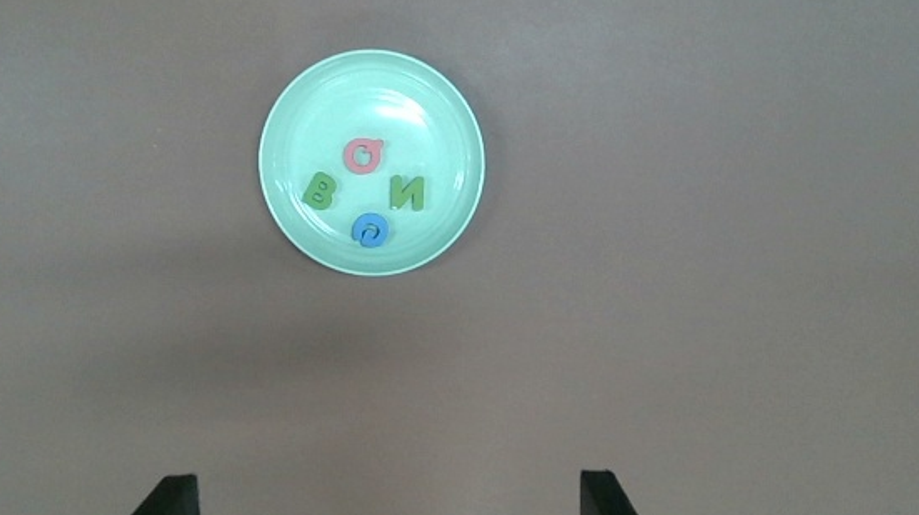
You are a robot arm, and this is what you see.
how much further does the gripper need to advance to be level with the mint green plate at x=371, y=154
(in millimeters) Approx. 435 mm.
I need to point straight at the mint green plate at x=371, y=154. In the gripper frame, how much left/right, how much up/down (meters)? Go 0.040 m left and 0.096 m up.
